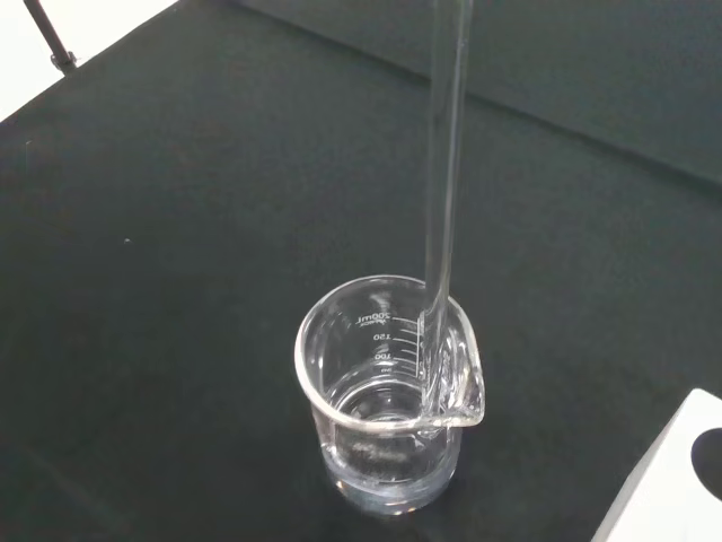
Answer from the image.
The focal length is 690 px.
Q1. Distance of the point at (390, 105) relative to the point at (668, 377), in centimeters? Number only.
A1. 25.8

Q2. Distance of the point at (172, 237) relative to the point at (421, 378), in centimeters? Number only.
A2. 19.0

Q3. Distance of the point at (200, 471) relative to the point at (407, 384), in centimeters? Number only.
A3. 10.7

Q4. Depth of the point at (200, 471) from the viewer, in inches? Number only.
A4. 13.0

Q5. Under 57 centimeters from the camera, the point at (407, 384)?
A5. Yep.

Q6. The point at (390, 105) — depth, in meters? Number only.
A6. 0.488

